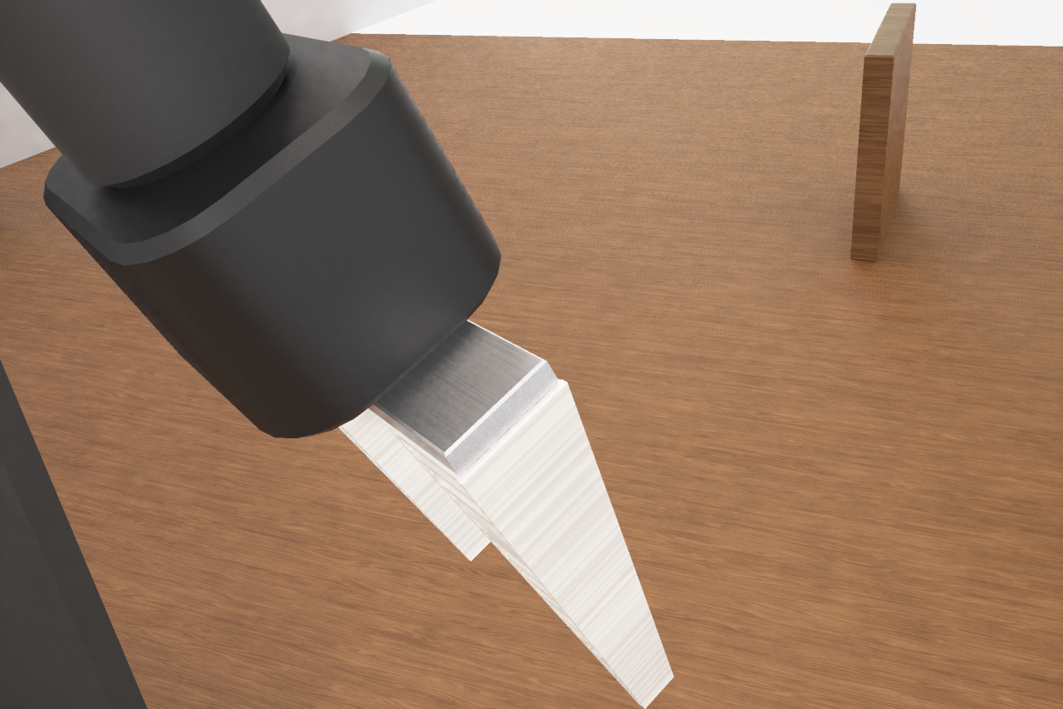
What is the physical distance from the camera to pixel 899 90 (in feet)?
8.38

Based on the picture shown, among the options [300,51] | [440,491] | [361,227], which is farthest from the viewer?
[440,491]

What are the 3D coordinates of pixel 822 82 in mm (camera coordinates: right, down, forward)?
(1028, -960, 3753)

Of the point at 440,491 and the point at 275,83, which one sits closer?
the point at 275,83

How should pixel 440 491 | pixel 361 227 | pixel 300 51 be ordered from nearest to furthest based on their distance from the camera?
pixel 361 227
pixel 300 51
pixel 440 491

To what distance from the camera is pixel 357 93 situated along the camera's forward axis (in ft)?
0.56

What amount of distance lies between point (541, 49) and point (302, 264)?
445.7 centimetres

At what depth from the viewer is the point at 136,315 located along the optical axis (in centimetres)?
272.7

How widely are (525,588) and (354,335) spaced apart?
1.62m

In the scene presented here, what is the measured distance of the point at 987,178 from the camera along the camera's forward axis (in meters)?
2.95

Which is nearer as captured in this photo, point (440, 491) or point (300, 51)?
point (300, 51)

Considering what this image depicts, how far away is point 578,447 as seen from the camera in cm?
19.2

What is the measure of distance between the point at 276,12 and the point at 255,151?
4788mm

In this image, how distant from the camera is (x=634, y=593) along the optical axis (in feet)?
0.75

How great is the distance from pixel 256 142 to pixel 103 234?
0.03m

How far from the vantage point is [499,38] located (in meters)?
4.65

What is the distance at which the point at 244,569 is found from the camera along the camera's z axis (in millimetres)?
1861

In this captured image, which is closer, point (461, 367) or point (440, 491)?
point (461, 367)

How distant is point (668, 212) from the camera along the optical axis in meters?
2.96

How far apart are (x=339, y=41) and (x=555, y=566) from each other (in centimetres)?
497.9

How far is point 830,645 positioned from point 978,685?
208 mm

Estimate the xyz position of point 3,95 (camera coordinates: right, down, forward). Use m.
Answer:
(-1.865, -0.917, 3.758)

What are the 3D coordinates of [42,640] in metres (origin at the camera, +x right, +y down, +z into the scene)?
(-0.271, 0.159, 0.589)
